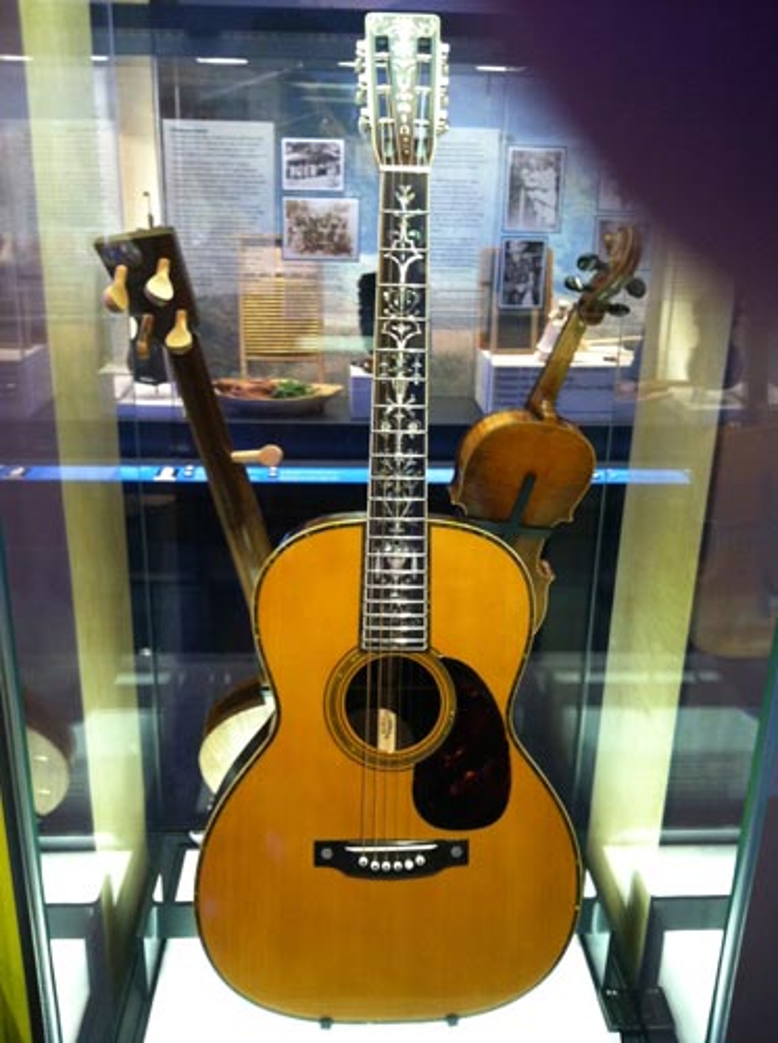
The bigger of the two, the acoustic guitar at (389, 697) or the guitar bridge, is the acoustic guitar.
